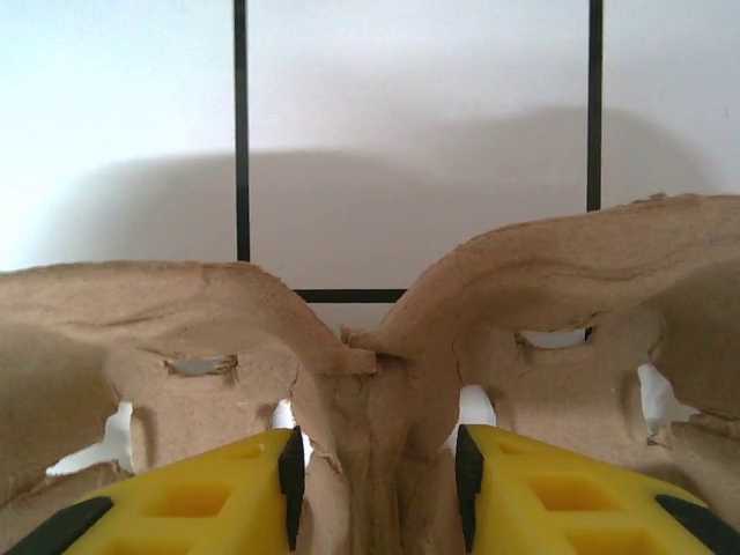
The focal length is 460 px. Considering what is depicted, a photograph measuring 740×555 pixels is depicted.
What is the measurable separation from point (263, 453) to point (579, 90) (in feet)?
0.403

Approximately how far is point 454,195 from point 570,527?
9.2 cm

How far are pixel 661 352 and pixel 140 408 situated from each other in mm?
147

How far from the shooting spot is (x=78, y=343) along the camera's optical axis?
112 mm

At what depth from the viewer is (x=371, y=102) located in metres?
0.129

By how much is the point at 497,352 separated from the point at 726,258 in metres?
0.053

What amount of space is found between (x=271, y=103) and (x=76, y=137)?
0.059 meters

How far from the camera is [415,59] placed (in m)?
0.128

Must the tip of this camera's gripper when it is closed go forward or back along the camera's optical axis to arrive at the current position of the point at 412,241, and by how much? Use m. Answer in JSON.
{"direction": "forward", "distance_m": 0.038}

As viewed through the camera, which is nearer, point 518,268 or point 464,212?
point 518,268

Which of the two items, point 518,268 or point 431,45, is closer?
point 518,268

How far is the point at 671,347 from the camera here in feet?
0.384

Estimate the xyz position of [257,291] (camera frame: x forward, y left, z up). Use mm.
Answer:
(91, 22, -2)

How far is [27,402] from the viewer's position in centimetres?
11.2

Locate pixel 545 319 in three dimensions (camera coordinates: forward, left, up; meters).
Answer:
(0.107, -0.041, -0.009)

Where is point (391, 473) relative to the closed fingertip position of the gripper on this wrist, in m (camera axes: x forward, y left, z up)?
(0.003, -0.003, -0.006)

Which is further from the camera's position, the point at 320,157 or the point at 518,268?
the point at 320,157

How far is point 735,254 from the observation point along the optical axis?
0.274 ft

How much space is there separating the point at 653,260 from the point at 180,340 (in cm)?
10.2

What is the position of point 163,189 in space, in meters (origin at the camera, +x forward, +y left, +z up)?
(0.134, 0.061, 0.027)

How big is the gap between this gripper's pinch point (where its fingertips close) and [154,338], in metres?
0.057

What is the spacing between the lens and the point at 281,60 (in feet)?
0.427

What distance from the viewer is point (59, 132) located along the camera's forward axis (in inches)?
5.29

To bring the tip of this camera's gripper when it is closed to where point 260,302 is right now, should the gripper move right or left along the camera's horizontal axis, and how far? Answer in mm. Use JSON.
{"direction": "left", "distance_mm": 24}

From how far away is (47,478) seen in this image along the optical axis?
0.120m
